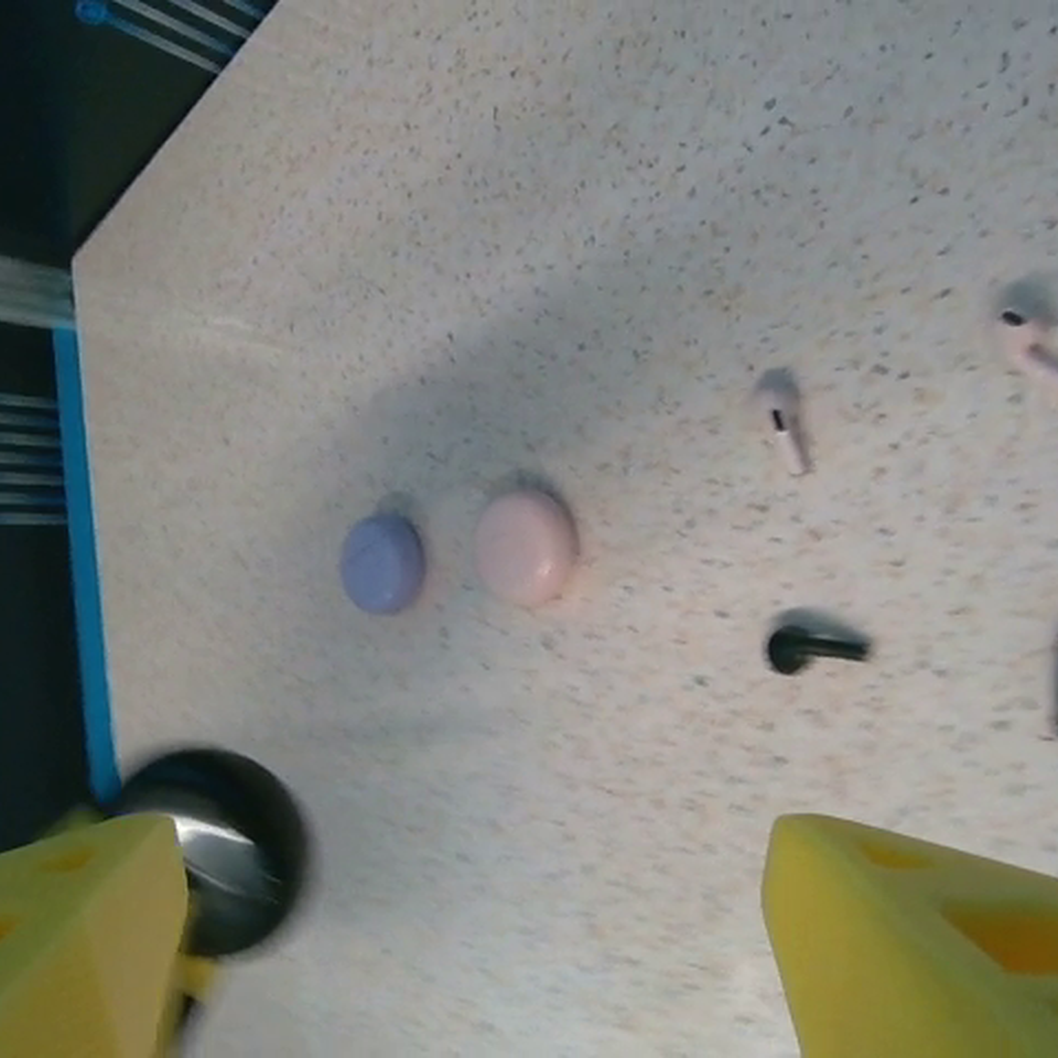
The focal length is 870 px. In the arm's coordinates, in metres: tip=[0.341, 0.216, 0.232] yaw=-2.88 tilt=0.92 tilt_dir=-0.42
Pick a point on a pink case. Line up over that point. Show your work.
Pink case: pixel (527, 547)
Spot straight below the gripper: (1015, 687)
Error right in the picture: about -0.166 m
Error up in the picture: about 0.048 m
Picture right, in the arm's axes = (cos(yaw), sin(yaw)) = (cos(-2.88), sin(-2.88)) = (-0.966, -0.259)
Picture up, in the arm's axes = (-sin(yaw), cos(yaw)) = (0.259, -0.966)
Move = error right * picture right + error up * picture up = -0.166 * (-0.966, -0.259) + 0.048 * (0.259, -0.966) = (0.173, -0.003) m
Goal = tip + move = (0.341, 0.216) + (0.173, -0.003) = (0.514, 0.213) m
Distance to move = sqrt(0.173^2 + (-0.003)^2) = 0.173 m
Lined up already (within 0.02 m)? 0.173 >= 0.02, so no
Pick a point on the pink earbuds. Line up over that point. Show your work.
Pink earbuds: pixel (783, 422)
Spot straight below the gripper: (1015, 687)
Error right in the picture: about -0.059 m
Error up in the picture: about 0.084 m
Picture right, in the arm's axes = (cos(yaw), sin(yaw)) = (cos(-2.88), sin(-2.88)) = (-0.966, -0.259)
Picture up, in the arm's axes = (-sin(yaw), cos(yaw)) = (0.259, -0.966)
Move = error right * picture right + error up * picture up = -0.059 * (-0.966, -0.259) + 0.084 * (0.259, -0.966) = (0.079, -0.066) m
Goal = tip + move = (0.341, 0.216) + (0.079, -0.066) = (0.420, 0.150) m
Distance to move = sqrt(0.079^2 + (-0.066)^2) = 0.103 m
Lined up already (within 0.02 m)? 0.103 >= 0.02, so no
